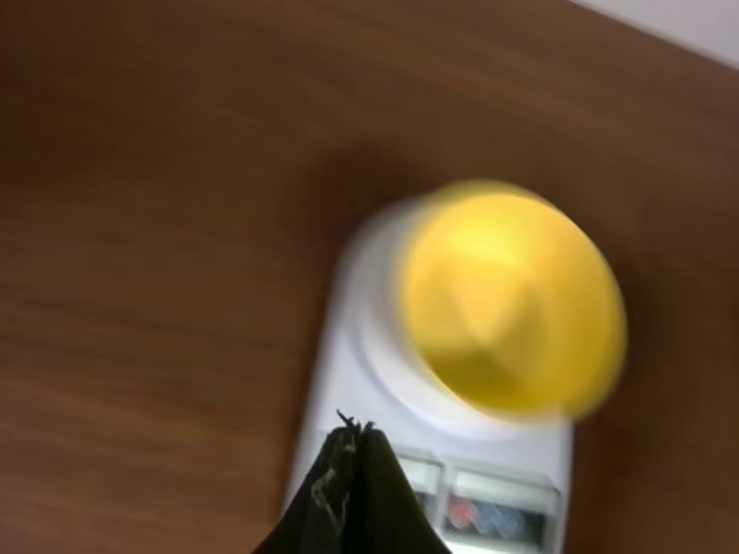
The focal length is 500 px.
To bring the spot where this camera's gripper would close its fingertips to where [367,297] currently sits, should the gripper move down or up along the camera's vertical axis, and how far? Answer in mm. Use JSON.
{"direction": "up", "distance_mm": 22}

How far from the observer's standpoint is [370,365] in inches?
10.86

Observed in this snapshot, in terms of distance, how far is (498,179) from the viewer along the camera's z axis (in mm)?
377

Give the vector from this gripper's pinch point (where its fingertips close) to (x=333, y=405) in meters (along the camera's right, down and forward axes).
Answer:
(-0.018, 0.036, 0.177)

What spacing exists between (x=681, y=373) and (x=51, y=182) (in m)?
0.441

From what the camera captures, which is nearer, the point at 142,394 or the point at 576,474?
the point at 142,394

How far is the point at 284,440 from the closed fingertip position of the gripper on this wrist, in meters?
0.201

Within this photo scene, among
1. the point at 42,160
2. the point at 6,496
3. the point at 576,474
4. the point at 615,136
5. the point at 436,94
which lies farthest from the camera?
the point at 615,136

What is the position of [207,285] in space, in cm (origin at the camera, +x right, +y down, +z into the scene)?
(-9.7, 0.5, 29.8)

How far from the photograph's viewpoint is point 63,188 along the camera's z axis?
11.62 inches

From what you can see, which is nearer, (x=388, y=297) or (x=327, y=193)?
(x=388, y=297)

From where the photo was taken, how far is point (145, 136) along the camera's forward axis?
318 mm

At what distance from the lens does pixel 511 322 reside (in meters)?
0.294

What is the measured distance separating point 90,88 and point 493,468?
0.343 metres

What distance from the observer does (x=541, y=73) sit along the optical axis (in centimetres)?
42.4

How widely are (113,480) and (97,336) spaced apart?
77mm

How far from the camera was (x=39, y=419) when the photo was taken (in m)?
0.255

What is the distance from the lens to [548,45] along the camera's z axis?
438mm

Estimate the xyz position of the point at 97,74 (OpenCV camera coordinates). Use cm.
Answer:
(-17.8, -13.2, 32.4)

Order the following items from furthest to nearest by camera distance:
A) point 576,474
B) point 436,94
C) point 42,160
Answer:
point 436,94 → point 576,474 → point 42,160

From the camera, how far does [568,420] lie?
0.996ft

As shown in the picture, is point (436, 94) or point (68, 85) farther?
point (436, 94)

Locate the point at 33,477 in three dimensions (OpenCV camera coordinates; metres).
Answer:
(-0.169, 0.101, 0.247)

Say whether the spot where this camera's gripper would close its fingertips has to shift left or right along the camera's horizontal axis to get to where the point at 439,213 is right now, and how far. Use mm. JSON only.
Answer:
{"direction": "right", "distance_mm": 37}

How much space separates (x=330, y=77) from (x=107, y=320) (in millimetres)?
227

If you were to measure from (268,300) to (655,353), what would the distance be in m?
0.279

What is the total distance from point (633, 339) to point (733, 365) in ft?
0.292
